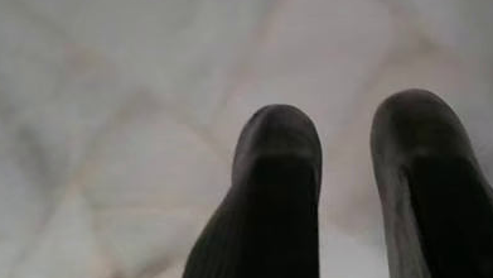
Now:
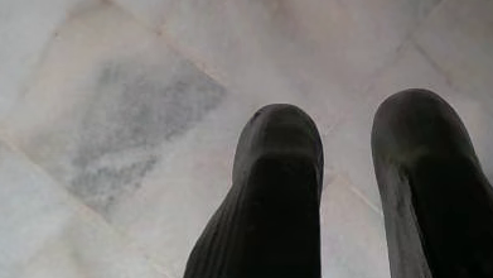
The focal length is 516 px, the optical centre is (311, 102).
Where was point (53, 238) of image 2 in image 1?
out of view
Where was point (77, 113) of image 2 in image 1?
out of view
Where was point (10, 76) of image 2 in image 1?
out of view
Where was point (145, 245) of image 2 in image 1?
out of view
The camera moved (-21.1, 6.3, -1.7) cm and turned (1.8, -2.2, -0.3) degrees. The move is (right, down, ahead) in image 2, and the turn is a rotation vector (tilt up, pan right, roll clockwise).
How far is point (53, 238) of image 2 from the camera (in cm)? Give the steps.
Match in image 1: out of view, so can't triangulate
Estimated depth ≈ 69.7 cm
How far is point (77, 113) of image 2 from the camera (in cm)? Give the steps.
Match in image 1: out of view, so can't triangulate
Estimated depth ≈ 69.7 cm
